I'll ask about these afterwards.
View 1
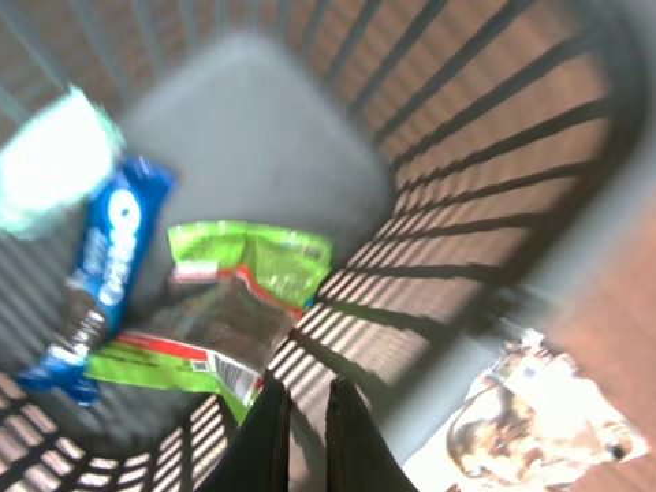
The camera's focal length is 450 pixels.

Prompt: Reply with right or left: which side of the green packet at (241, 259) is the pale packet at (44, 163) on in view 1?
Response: left

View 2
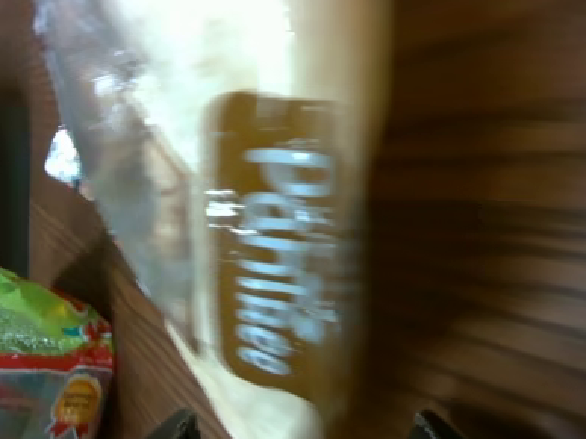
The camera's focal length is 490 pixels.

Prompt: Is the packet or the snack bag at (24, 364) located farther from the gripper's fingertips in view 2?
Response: snack bag

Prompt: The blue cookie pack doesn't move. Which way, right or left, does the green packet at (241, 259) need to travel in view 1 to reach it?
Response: left

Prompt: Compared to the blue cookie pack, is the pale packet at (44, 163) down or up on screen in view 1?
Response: up

